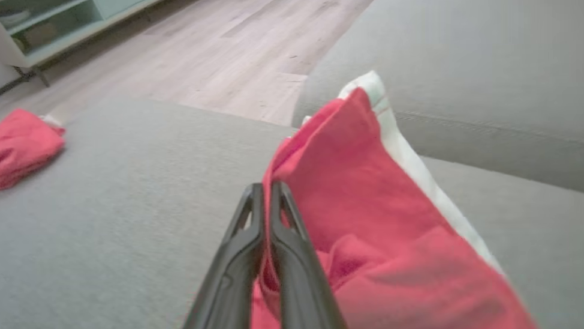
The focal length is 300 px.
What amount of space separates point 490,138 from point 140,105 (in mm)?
505

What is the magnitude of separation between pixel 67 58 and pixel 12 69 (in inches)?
13.92

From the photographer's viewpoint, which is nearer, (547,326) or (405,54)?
(547,326)

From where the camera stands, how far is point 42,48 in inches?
62.35

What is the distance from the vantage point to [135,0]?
1.946 metres

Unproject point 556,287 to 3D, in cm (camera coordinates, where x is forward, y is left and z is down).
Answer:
(18.8, -16.2, 7.5)

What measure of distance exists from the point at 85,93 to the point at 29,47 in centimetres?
65.4

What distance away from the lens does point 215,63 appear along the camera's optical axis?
4.742 ft

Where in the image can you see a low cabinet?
(87,1)

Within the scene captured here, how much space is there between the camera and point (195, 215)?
0.856 feet

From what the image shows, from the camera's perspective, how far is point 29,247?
0.261m

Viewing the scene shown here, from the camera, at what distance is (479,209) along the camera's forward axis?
0.242 meters

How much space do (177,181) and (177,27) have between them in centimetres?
206.6

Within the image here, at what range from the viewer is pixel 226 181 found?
0.292 m

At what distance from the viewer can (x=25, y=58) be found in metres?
1.480

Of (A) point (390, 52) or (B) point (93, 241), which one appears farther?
(A) point (390, 52)

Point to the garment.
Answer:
(358, 180)

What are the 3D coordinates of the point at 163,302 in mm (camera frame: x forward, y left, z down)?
(203, 93, 100)

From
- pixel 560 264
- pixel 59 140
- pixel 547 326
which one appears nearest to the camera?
pixel 547 326
